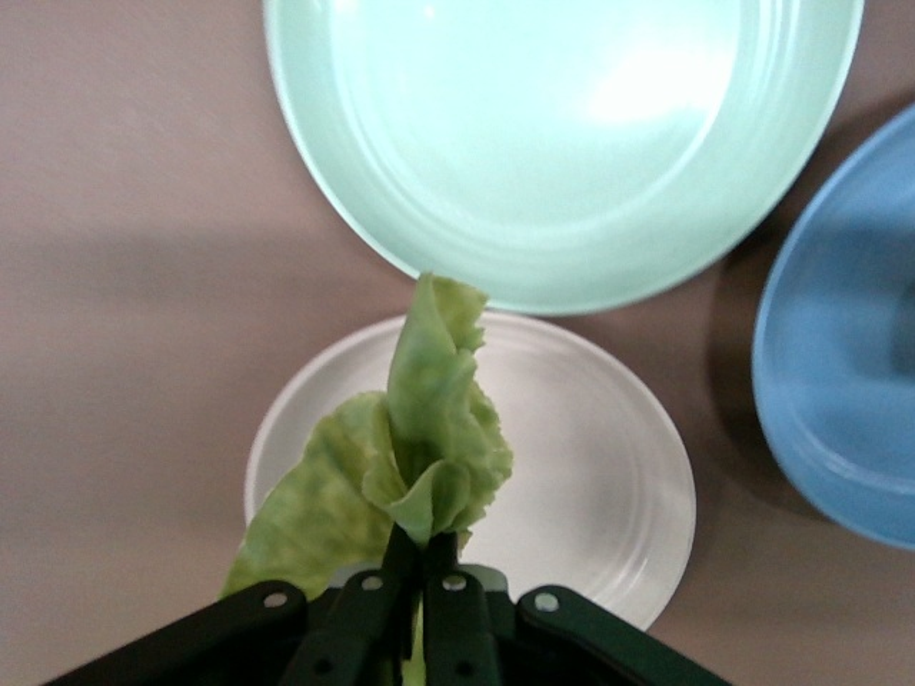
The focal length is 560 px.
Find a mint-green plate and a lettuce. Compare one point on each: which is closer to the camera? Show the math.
Mint-green plate: pixel (566, 156), depth ≈ 21.2 cm
Lettuce: pixel (415, 453), depth ≈ 13.8 cm
Comparison: 13.8 < 21.2
Closer: lettuce
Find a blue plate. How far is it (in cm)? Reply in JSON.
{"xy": [834, 343], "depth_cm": 22.8}
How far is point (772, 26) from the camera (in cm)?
19.1
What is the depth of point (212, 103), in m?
0.222
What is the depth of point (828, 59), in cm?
18.2
